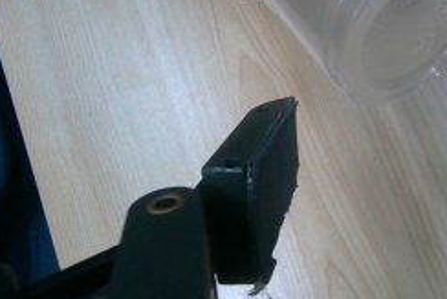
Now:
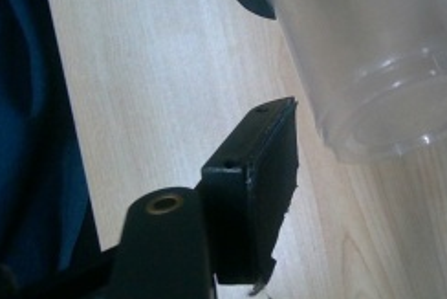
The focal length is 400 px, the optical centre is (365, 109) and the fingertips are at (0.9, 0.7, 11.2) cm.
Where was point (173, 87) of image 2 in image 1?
[137, 139]
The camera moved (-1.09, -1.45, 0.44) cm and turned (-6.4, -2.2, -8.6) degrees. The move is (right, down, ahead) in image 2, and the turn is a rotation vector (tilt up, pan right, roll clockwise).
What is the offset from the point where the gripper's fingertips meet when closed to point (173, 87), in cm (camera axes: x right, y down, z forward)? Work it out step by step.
Match in image 1: (137, 139)
Lens distortion: small
With the camera's turn undone = (137, 139) rotated by (6.4, 2.2, 8.6) degrees = (158, 62)
Disparity in y = 62 - 87 = -25 px
Pixels from centre = 62 - 109 = -47 px
Depth = (focal length · move down - pixels from centre · move ahead) / disparity = (400 · (-1.45) - (-47) · 0.44) / (-25) = (-580 - (-20.68)) / (-25) = -559.32 / (-25) = 22.4 cm
Right of the camera ≈ -10.9 cm
Down from the camera ≈ -1.3 cm
From the fingertips = (right, down, depth) - fingertips = (-10.9, -1.3, 22.4) - (0.9, 0.7, 11.2) = (-11.8, -2.0, 11.2) cm
Between the fingers? no
